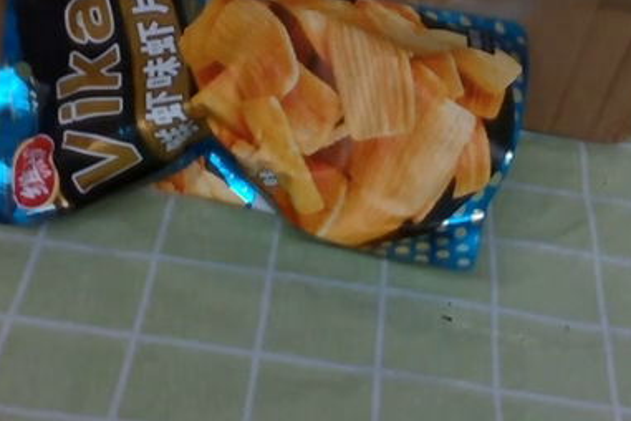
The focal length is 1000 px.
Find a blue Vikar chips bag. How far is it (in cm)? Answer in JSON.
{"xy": [351, 113], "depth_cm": 41.1}
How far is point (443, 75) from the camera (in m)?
0.41
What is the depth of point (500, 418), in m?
0.39
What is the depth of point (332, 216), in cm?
41.4
